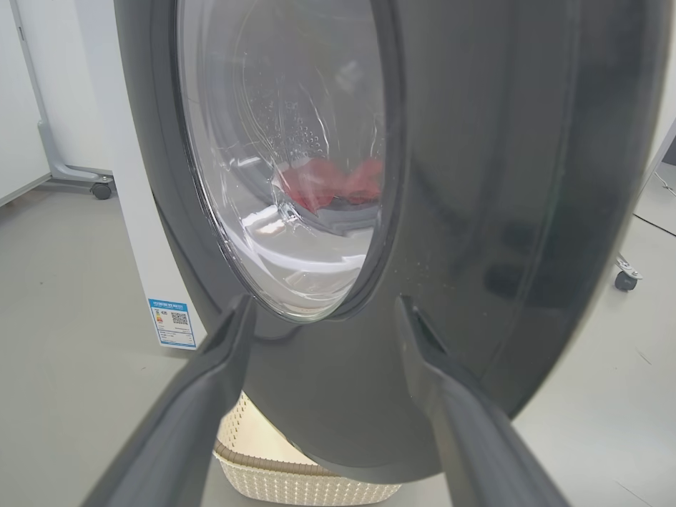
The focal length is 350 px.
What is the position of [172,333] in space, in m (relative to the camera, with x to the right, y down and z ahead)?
(-0.291, 0.142, 0.604)

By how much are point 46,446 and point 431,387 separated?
2.102 feet

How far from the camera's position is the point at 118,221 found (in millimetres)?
1024

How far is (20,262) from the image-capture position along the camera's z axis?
2.705 ft

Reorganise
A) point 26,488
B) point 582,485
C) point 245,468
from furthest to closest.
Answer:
1. point 582,485
2. point 26,488
3. point 245,468

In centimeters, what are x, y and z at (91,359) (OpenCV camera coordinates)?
(-44.7, 19.2, 60.9)

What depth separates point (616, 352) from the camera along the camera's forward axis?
30.80 inches

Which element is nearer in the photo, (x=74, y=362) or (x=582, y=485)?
(x=582, y=485)

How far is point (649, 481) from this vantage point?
20.60 inches

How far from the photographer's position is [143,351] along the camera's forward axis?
63.9 centimetres

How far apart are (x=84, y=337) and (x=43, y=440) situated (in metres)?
0.215

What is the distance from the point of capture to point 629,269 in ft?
3.322

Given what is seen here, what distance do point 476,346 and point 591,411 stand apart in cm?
72.5

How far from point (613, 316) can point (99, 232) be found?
55.81 inches

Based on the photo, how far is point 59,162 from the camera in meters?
1.108

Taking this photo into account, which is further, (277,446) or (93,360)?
(93,360)

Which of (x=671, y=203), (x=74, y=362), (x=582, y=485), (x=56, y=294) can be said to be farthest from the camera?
(x=671, y=203)

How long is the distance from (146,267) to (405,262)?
20.39 inches

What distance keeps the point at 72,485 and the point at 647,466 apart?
0.879 metres

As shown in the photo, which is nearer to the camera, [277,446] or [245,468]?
[245,468]

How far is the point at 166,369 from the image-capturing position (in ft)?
2.001

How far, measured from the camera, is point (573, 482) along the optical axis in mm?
512

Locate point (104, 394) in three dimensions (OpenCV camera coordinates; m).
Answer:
(-0.386, 0.234, 0.553)
